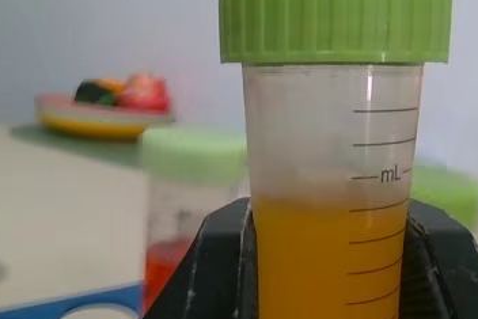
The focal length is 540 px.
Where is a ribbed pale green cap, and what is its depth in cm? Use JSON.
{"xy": [368, 14], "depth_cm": 6.6}
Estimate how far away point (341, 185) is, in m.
0.074
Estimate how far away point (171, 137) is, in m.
0.166
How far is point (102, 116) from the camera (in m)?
0.705
